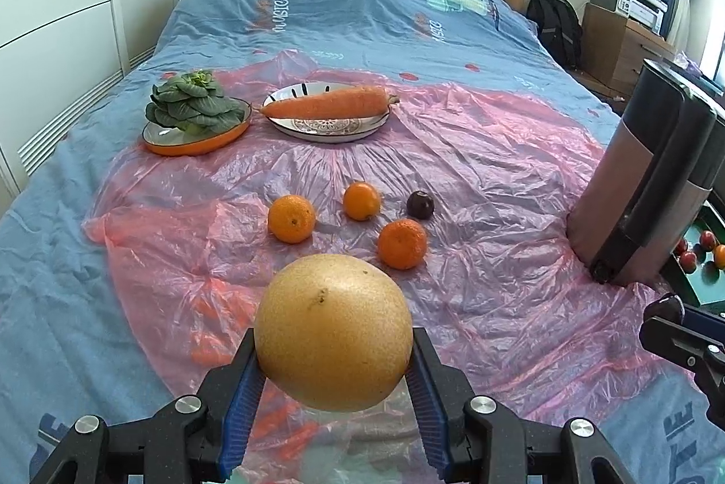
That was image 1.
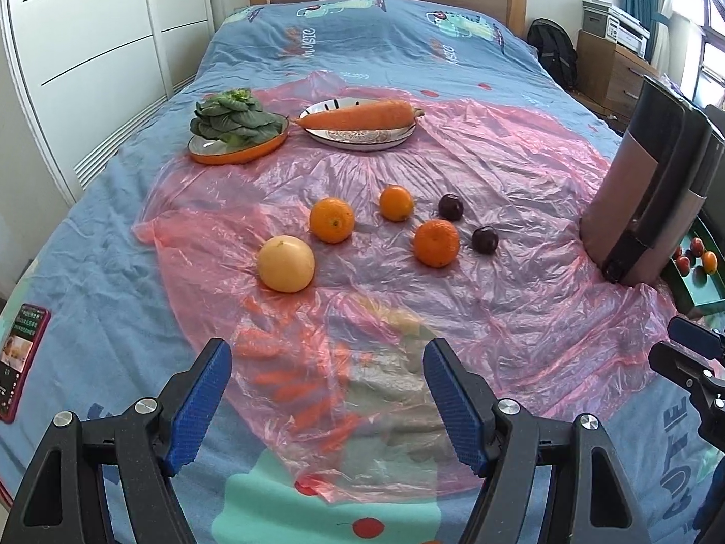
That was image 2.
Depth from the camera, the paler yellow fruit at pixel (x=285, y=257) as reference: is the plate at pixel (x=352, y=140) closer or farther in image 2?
farther

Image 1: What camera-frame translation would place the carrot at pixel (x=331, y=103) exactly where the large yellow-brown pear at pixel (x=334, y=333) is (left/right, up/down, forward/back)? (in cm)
0.1 to the right, 22.3 down, 37.5 back

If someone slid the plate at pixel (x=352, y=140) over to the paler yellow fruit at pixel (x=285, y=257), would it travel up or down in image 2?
down

